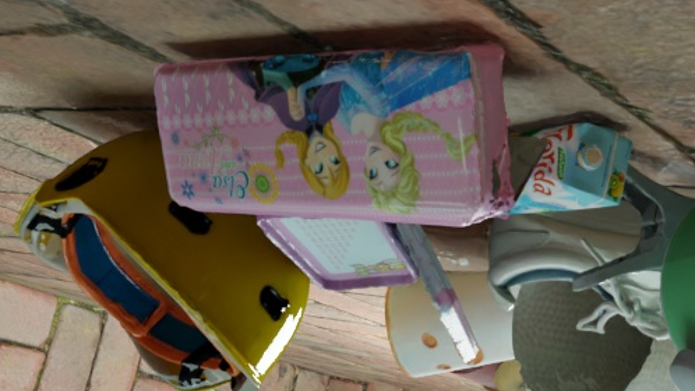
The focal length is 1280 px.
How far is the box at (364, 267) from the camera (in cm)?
81.3
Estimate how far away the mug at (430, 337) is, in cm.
102.6
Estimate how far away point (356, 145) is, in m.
0.63
